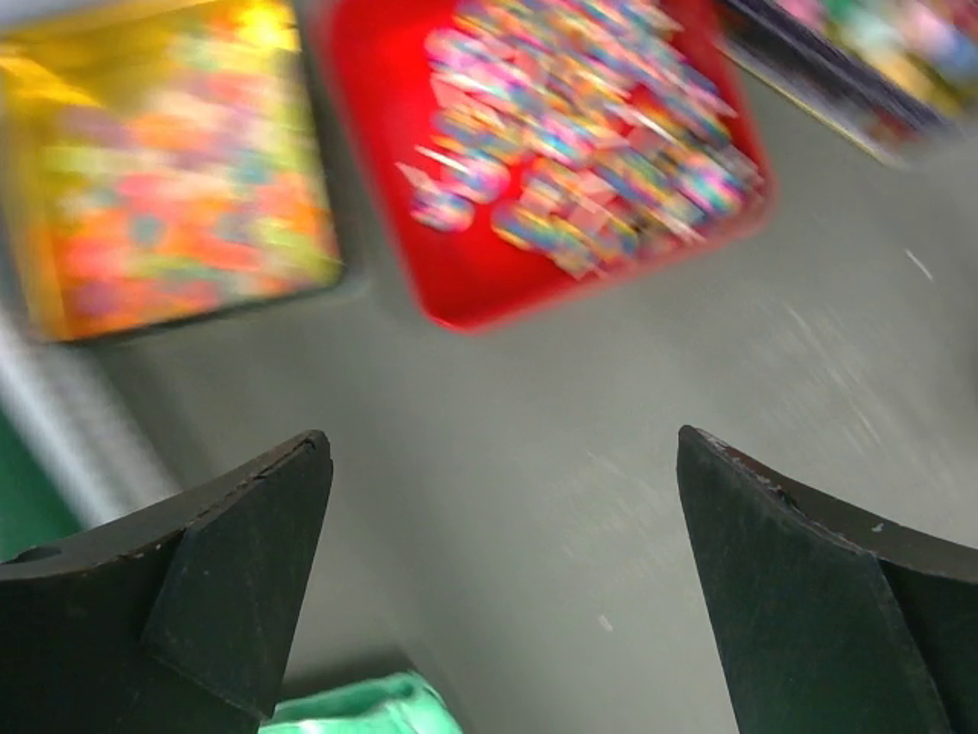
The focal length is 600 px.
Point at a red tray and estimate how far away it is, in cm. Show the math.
Pixel: (459, 291)
Edges: (373, 175), (720, 54)
Span in pixels = sqrt((720 - 373)^2 + (175 - 54)^2) = 367 px
Real span: about 21.0 cm
Distance from the camera = focal length * real span / span in pixels = 600 * 21.0 / 367 = 34.3 cm
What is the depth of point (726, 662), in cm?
11.6
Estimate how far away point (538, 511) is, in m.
0.36
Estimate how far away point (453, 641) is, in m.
0.36
